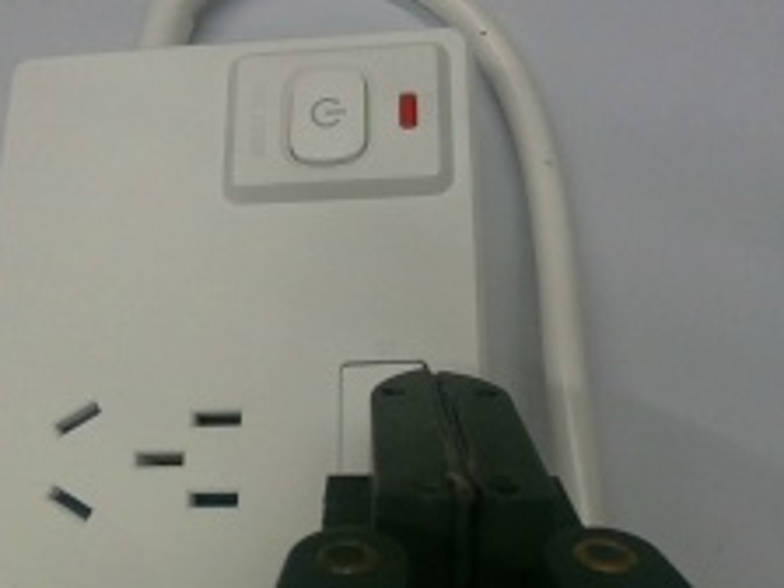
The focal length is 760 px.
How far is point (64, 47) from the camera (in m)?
0.17
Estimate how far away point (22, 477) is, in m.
0.12
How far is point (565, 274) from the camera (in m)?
0.13
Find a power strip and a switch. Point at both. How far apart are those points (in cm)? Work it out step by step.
Power strip: at (204, 323), depth ≈ 12.4 cm
Switch: at (327, 120), depth ≈ 12.7 cm
Offset across the image ≈ 3.9 cm
Depth offset = 12.7 - 12.4 = 0.3 cm
Distance = √(offset across the image² + depth offset²) = √(3.9² + 0.3²) = 3.9 cm
